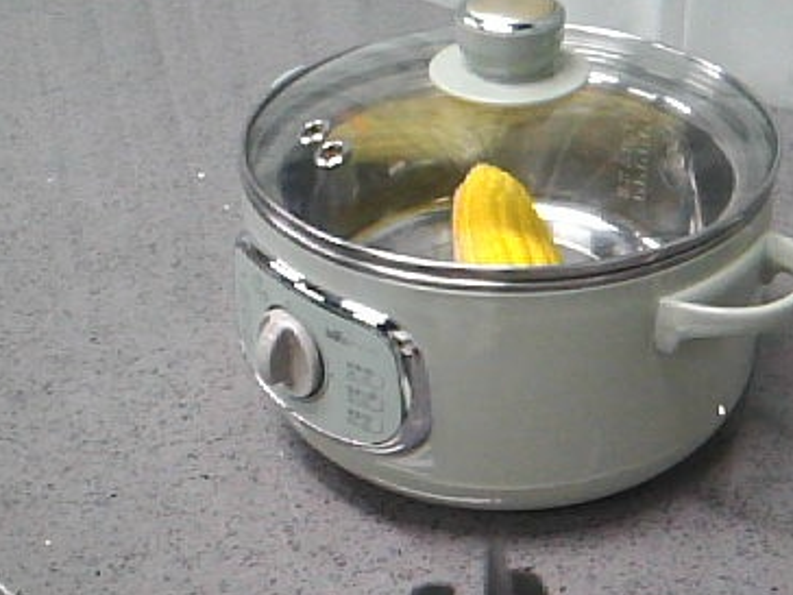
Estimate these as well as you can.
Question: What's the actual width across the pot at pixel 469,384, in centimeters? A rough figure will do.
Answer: The pot at pixel 469,384: about 24 cm.

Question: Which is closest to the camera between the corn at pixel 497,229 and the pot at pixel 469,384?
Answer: The closer one is the pot.

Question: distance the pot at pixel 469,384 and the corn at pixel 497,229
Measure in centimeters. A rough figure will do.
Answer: approx 12 cm

